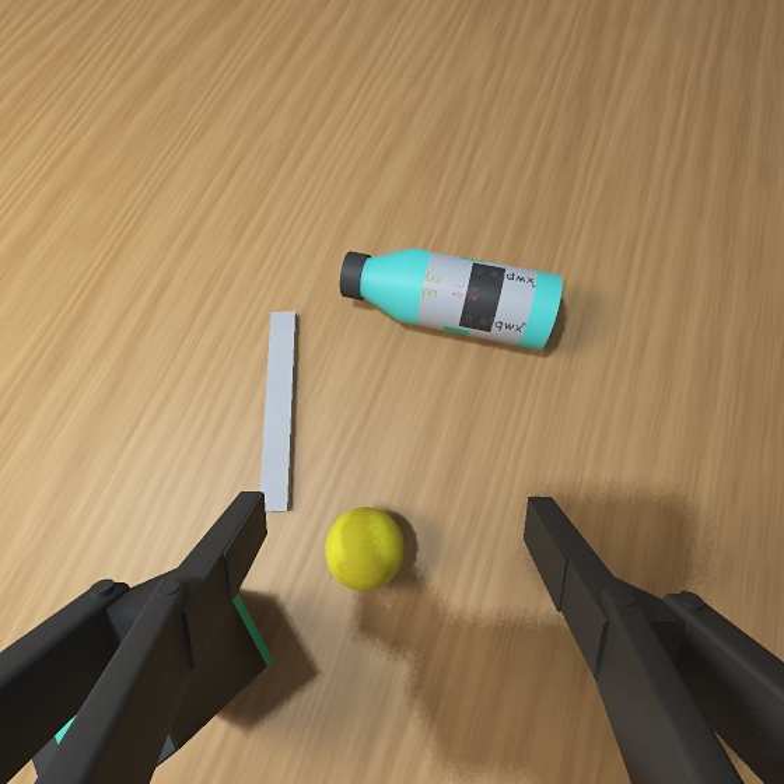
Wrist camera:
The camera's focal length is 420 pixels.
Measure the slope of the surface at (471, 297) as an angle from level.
31°.

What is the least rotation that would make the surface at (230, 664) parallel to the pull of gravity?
0°.

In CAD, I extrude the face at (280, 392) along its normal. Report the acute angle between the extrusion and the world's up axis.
0°.

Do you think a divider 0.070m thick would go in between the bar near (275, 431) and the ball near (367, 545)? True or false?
False.

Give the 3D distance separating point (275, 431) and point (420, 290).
0.127m.

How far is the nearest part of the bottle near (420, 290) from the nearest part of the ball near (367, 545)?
0.118m.

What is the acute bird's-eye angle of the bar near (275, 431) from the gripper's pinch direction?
87°.

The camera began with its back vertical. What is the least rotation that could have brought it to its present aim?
71°.

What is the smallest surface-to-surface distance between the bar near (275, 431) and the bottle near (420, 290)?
0.037m.

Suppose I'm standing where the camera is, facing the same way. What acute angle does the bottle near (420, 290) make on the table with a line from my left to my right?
14°.

